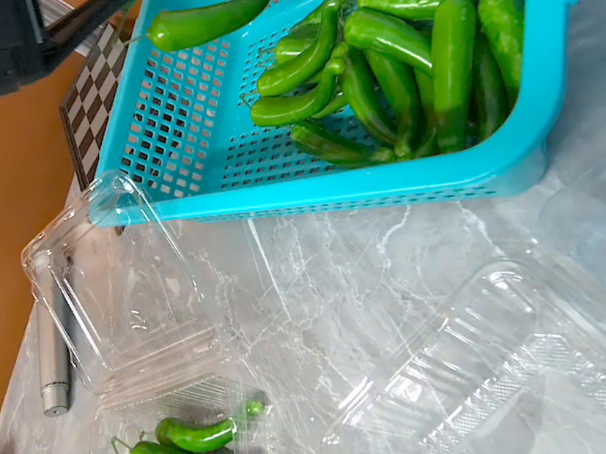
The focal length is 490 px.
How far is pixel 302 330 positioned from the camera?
1.170ft

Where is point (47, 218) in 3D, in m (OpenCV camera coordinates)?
(-0.405, -0.012, 0.721)

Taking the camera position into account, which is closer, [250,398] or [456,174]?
[456,174]

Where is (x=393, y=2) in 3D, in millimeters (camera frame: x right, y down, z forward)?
(54, -133, 322)

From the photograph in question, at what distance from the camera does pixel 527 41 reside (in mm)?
197

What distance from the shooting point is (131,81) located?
1.421 ft

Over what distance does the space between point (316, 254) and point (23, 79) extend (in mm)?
225

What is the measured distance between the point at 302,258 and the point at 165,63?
232mm

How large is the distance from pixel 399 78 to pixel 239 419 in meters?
0.250

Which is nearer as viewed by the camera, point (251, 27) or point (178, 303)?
point (178, 303)

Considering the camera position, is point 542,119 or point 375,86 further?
point 375,86

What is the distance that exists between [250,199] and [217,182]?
0.204m

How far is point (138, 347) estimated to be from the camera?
0.478m

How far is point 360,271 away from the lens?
0.340 m

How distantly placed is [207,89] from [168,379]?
0.866ft

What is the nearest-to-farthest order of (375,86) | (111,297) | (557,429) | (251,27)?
(557,429), (375,86), (251,27), (111,297)

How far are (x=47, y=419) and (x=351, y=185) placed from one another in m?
0.516

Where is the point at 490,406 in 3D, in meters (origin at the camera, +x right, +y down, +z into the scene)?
(0.090, 0.083, 0.270)

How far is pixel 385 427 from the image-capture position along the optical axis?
299mm

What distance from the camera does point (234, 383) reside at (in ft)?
1.253

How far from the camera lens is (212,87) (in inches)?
19.23

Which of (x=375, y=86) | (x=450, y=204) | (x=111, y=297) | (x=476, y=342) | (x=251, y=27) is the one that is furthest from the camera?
(x=111, y=297)

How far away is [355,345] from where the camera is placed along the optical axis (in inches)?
12.87
